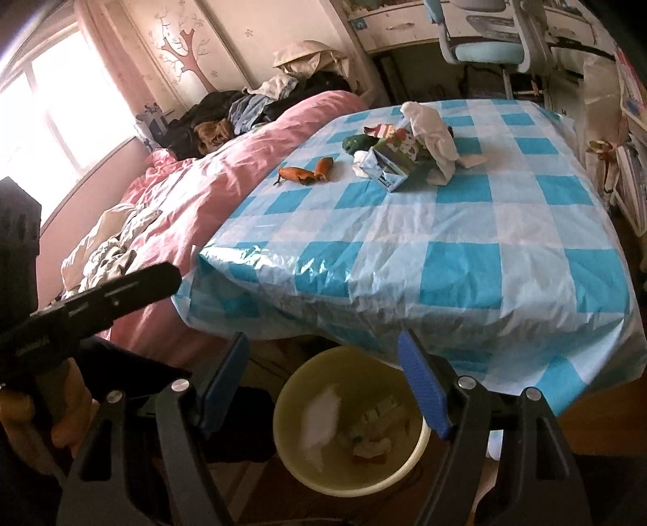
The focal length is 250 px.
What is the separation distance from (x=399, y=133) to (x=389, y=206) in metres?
0.077

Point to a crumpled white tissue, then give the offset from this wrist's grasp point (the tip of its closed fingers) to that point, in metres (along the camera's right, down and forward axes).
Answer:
(431, 134), offset (0.107, -0.175, 0.077)

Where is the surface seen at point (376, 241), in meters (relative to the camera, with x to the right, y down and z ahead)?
(0.044, -0.025, 0.202)

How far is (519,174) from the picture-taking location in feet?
0.589

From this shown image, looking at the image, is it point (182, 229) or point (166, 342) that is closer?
point (166, 342)

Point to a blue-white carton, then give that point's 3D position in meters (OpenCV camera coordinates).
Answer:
(388,168), at (0.062, -0.098, 0.217)

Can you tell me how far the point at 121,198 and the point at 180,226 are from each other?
3.759 feet

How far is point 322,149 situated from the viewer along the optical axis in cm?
41.8

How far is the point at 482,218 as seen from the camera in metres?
0.168

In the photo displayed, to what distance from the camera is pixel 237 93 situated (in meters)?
1.007

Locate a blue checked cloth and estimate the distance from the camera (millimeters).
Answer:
(465, 251), 156 millimeters

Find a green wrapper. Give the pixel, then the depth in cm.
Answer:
[358, 143], 32.4 cm

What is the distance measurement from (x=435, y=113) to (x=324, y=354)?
34.4 cm

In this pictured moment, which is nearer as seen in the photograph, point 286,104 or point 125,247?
point 125,247

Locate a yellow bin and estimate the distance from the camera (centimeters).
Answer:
(350,421), 43.2 centimeters

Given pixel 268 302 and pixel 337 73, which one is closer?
pixel 268 302

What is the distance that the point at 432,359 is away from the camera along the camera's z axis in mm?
87

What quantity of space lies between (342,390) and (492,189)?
1.282 feet

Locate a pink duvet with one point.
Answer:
[194,190]

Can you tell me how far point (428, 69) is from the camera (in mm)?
1039

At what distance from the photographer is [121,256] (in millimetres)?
429

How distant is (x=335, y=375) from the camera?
1.247ft

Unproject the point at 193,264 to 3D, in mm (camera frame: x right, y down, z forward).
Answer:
(-191, -11, 330)
